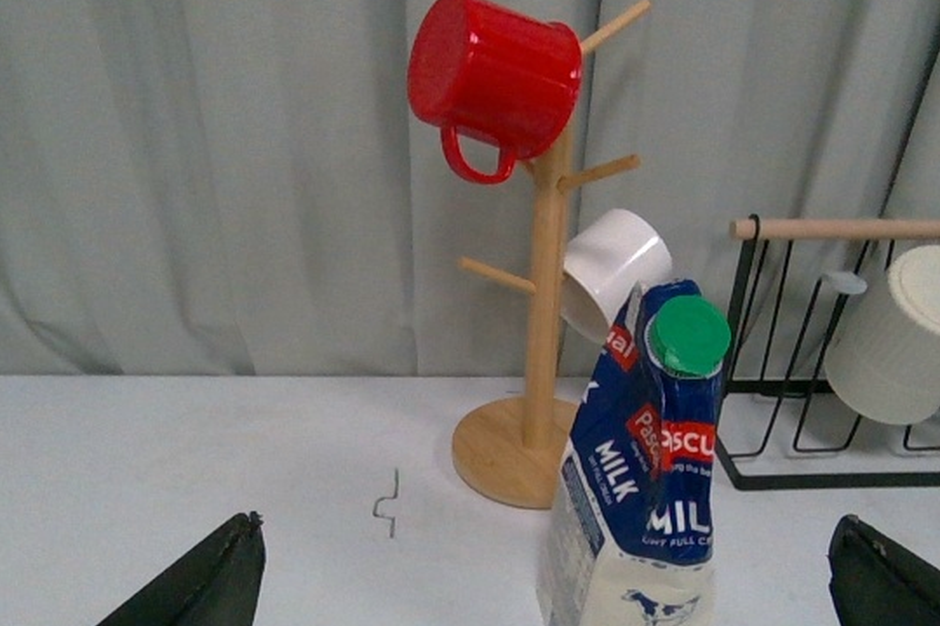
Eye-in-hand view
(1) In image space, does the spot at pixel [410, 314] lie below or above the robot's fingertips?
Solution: In the photo, the spot at pixel [410, 314] is above the robot's fingertips.
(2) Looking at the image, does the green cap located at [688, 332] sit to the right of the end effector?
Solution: Yes
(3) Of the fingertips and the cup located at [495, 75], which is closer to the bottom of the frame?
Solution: The fingertips are nearer the bottom of the frame than the cup located at [495, 75].
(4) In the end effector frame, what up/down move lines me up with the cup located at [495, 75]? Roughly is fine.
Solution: Approximately 28 millimeters up.
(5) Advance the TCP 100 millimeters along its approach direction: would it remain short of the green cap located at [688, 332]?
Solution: Yes
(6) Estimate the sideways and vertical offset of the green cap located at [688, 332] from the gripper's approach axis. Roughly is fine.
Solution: You'd move 75 millimeters right and 49 millimeters down.
